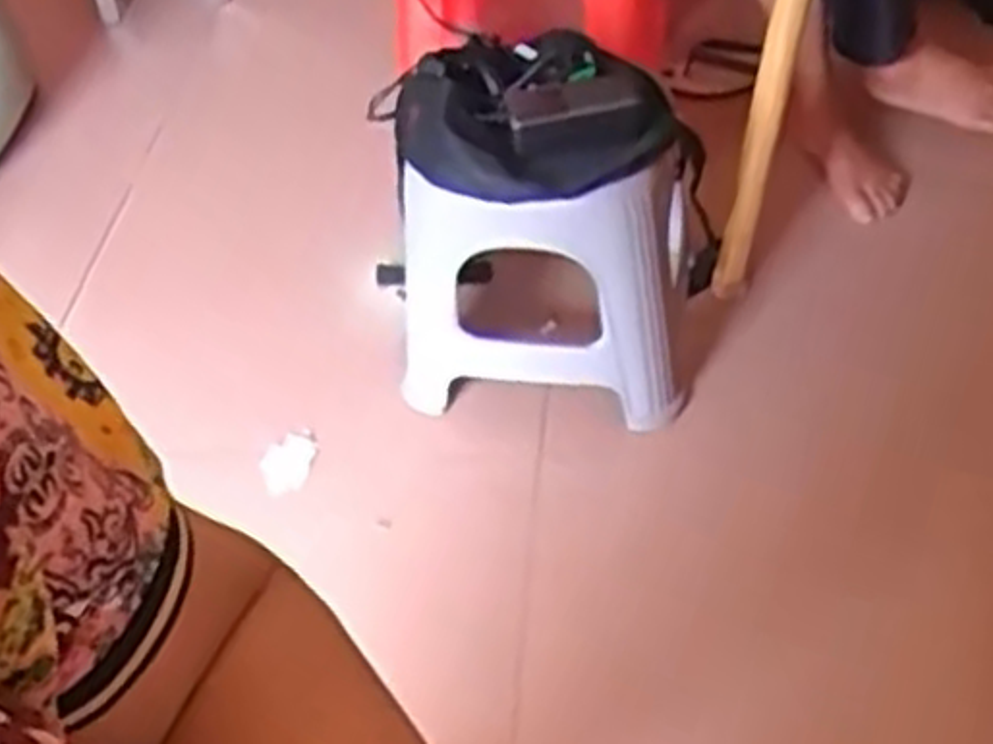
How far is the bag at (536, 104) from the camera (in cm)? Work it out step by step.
Edges: (395, 145), (673, 110)
Real span: about 27.9 cm
Span in pixels = sqrt((673 - 395)^2 + (145 - 110)^2) = 280 px
Focal length: about 1260 px
Depth = focal length * real span / span in pixels = 1260 * 27.9 / 280 = 125.5 cm
